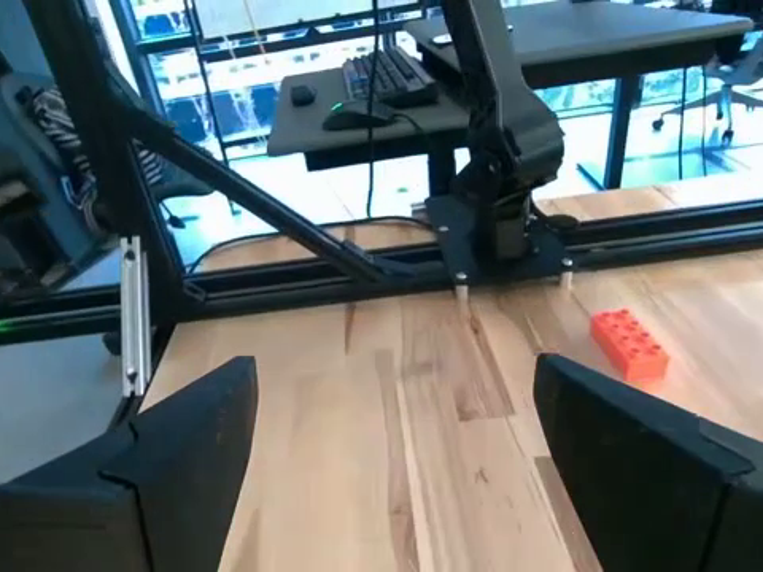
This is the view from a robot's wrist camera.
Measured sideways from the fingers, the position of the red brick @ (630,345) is 21.0 cm to the right.
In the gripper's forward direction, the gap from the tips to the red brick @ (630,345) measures 27.2 cm.
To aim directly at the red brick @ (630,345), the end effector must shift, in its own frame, down.
